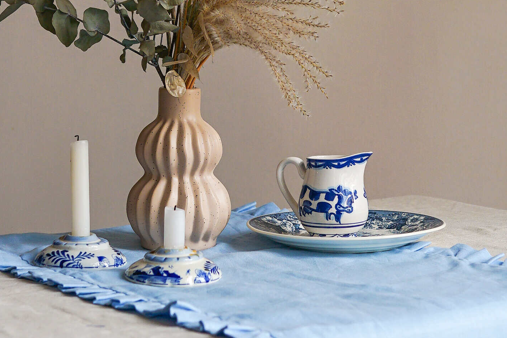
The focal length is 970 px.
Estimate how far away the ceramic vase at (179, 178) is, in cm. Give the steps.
Opposite edges: (193, 88), (193, 249)
Real span ≈ 19.7 cm
Span in pixels = 249 - 88 = 161 px
Depth = focal length * real span / span in pixels = 970 * 19.7 / 161 = 118.7 cm
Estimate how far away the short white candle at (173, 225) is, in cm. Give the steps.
Opposite edges: (174, 207), (173, 249)
Real span ≈ 4.4 cm
Span in pixels = sqrt((174 - 173)^2 + (249 - 207)^2) = 42 px
Depth = focal length * real span / span in pixels = 970 * 4.4 / 42 = 101.6 cm
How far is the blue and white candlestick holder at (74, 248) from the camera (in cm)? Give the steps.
Opposite edges: (33, 261), (126, 261)
Real span ≈ 10.5 cm
Span in pixels = 126 - 33 = 93 px
Depth = focal length * real span / span in pixels = 970 * 10.5 / 93 = 109.5 cm
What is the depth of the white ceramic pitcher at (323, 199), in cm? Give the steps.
Opposite edges: (281, 192), (365, 192)
Real span ≈ 10.3 cm
Span in pixels = 365 - 281 = 84 px
Depth = focal length * real span / span in pixels = 970 * 10.3 / 84 = 118.9 cm
